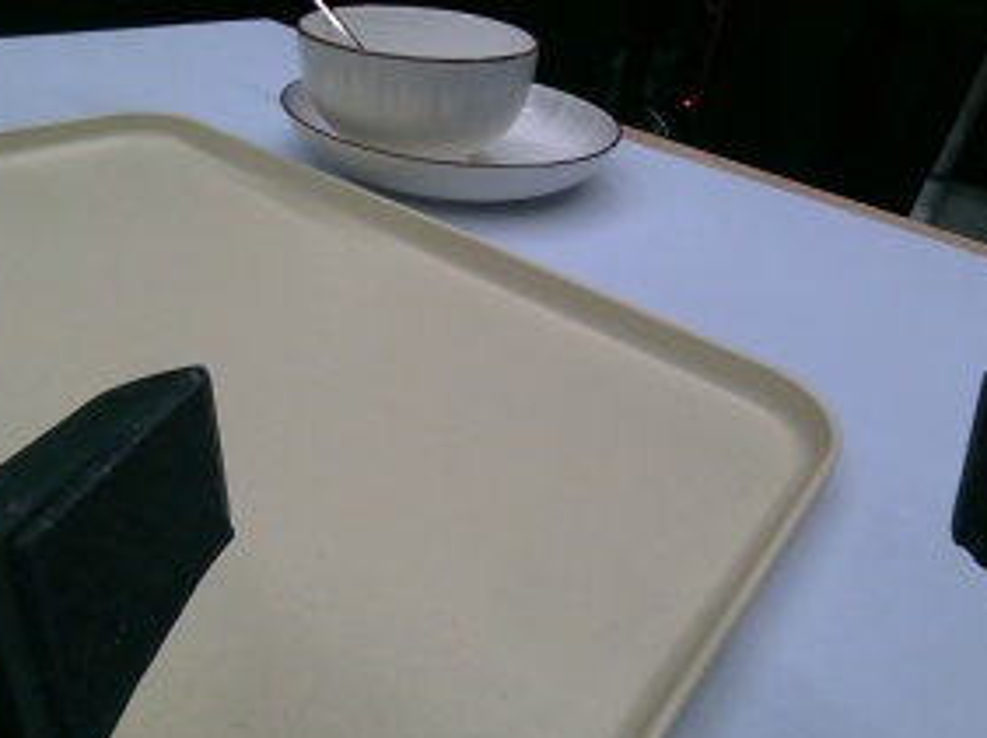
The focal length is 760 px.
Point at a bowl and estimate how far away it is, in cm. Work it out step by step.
Location: (421, 92)
Endpoints: (306, 82), (530, 82)
Size in the image = 530 - 306 = 224 px
Actual size ~ 10.4 cm
Depth = focal length * actual size / size in the image = 760 * 10.4 / 224 = 35.3 cm
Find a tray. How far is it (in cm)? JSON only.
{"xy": [530, 473], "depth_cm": 21.6}
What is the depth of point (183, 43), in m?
0.552
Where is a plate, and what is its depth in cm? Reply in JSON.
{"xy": [561, 141], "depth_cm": 42.6}
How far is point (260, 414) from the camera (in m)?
0.224
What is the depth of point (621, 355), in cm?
26.9
